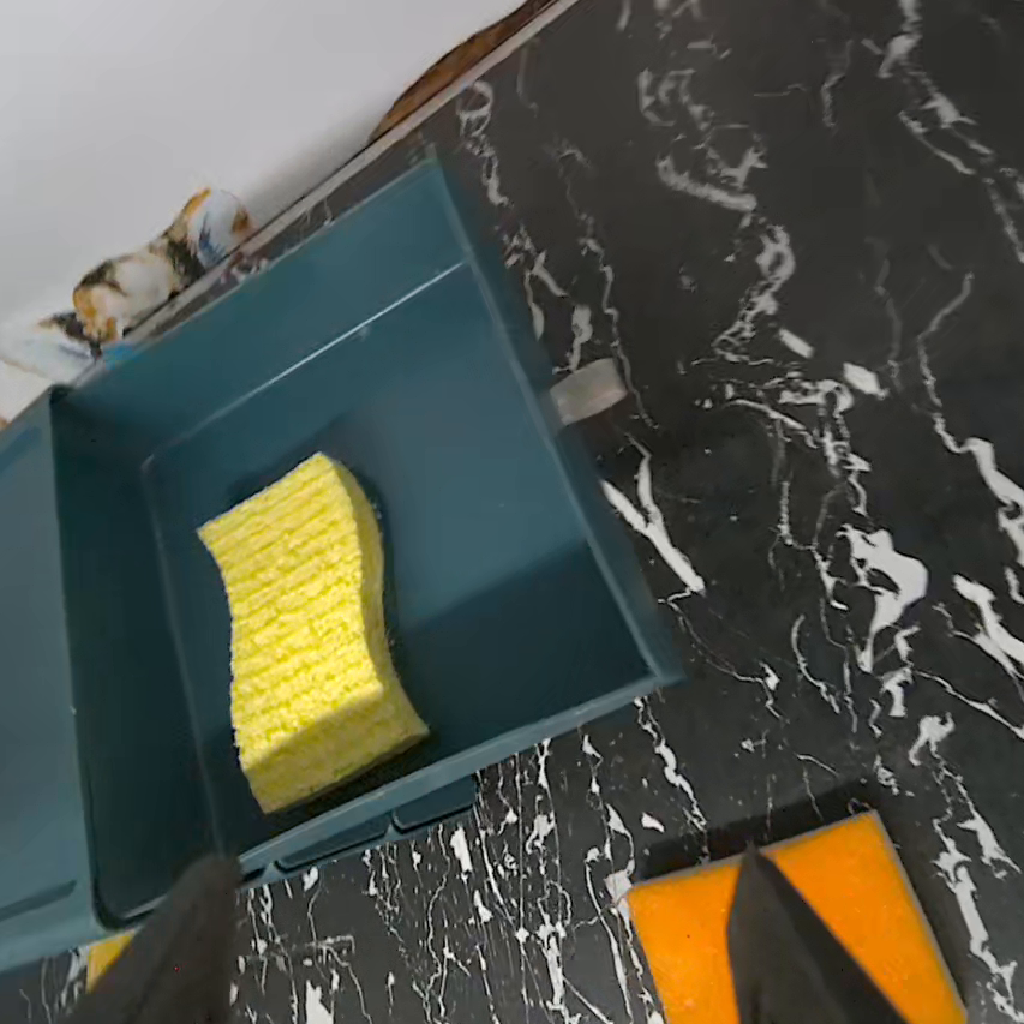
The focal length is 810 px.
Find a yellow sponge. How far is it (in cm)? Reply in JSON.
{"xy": [322, 714], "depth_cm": 29.0}
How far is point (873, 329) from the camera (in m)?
0.371
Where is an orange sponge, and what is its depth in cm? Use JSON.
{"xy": [843, 864], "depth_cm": 32.4}
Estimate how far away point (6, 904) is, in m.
0.284
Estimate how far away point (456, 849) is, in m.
0.438
